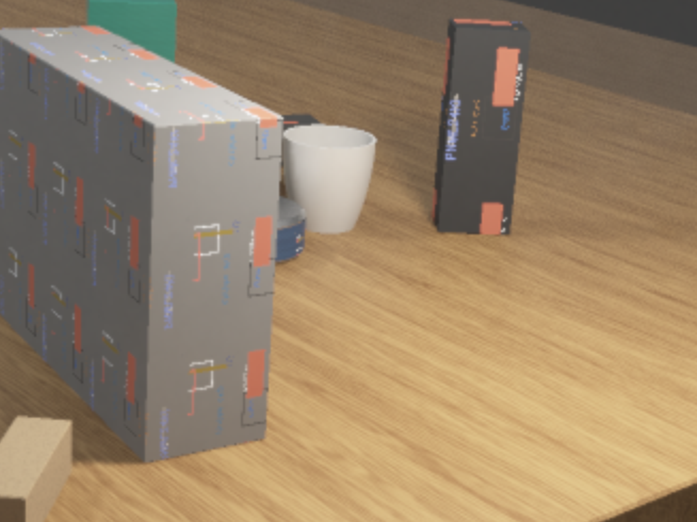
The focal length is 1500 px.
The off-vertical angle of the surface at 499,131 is 0 deg.
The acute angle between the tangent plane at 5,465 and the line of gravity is 90 deg.
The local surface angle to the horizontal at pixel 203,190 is 90 deg.
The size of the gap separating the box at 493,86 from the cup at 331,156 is 5.5 centimetres.
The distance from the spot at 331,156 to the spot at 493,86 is 14.1 centimetres.
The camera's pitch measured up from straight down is 71 deg.
